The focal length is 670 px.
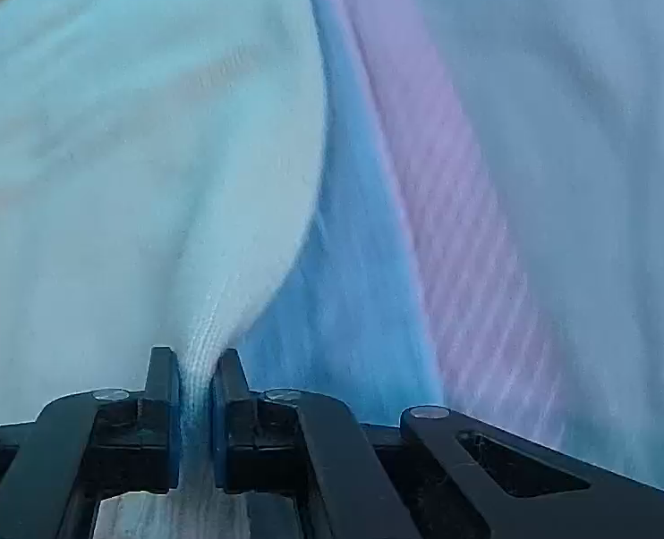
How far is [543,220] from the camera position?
0.564ft

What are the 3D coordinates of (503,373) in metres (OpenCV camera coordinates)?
(0.043, 0.026, 0.162)

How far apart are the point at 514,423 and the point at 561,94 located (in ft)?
0.305

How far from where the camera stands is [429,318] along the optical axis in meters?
0.178

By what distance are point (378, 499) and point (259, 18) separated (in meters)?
0.198

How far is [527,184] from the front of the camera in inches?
7.00

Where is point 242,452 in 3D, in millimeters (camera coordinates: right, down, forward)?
(-12, 27, 95)

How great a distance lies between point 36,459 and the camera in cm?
7.4

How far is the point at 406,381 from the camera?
16.4 centimetres

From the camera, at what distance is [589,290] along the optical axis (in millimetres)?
158

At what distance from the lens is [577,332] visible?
6.14 inches

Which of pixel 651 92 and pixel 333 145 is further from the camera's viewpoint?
pixel 333 145

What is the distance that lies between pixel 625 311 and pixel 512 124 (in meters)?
0.065

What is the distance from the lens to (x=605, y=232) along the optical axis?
161 millimetres

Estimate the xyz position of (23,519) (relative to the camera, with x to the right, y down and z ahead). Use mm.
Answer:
(-31, 27, 61)

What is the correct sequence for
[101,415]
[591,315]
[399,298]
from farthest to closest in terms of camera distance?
[399,298]
[591,315]
[101,415]

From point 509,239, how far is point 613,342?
41 millimetres

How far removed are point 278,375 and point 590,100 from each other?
0.377 ft

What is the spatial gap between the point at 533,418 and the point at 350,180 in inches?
3.45

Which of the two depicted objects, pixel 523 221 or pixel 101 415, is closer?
pixel 101 415

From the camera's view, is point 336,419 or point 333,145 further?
point 333,145

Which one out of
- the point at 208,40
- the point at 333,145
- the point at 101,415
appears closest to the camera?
the point at 101,415

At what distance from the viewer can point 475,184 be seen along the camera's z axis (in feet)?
0.611
